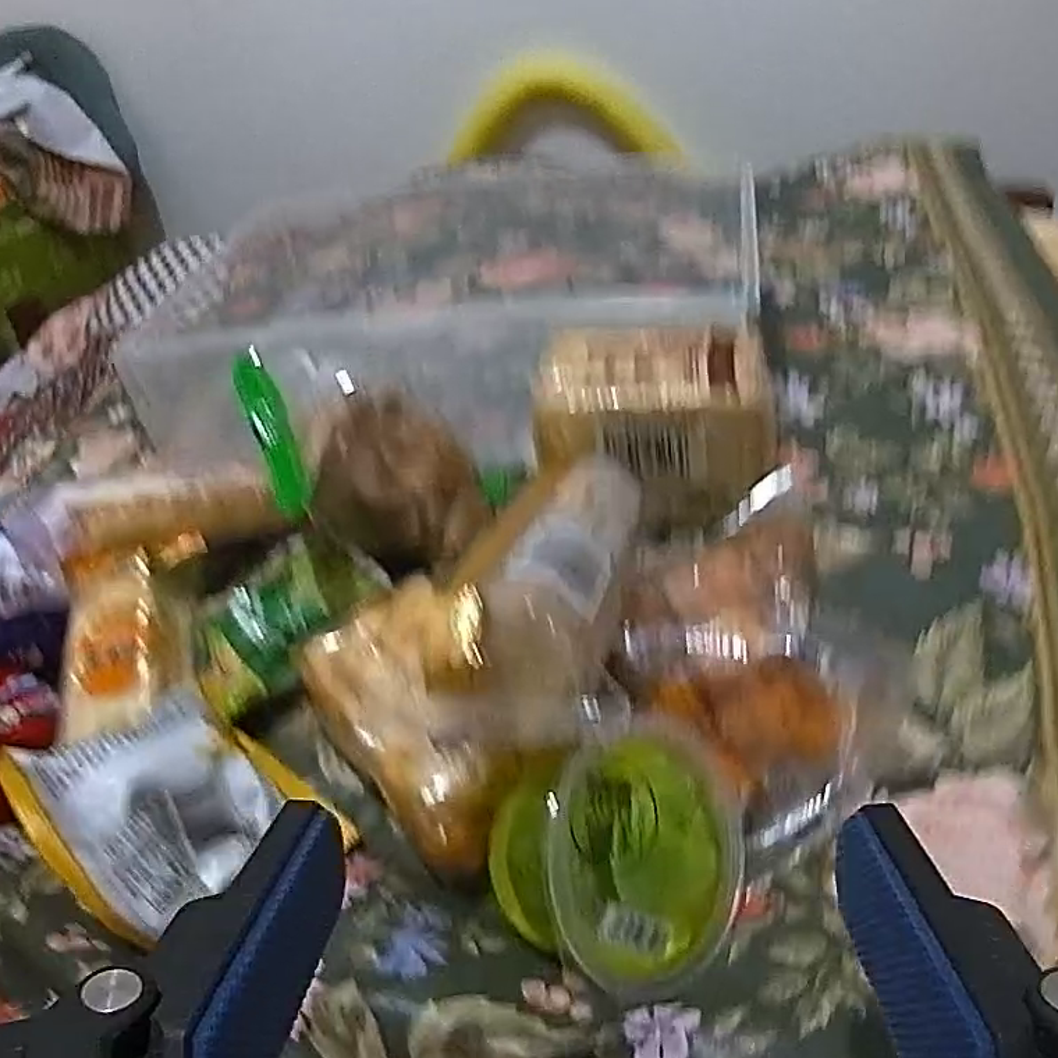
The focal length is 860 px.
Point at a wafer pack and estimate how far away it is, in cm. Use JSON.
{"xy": [653, 409], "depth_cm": 25.6}
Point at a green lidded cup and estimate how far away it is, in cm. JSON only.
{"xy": [632, 862], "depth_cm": 16.6}
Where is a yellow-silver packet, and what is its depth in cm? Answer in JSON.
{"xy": [138, 813], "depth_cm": 17.3}
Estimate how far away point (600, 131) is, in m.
1.36
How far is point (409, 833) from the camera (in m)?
0.20
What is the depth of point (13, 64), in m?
1.19
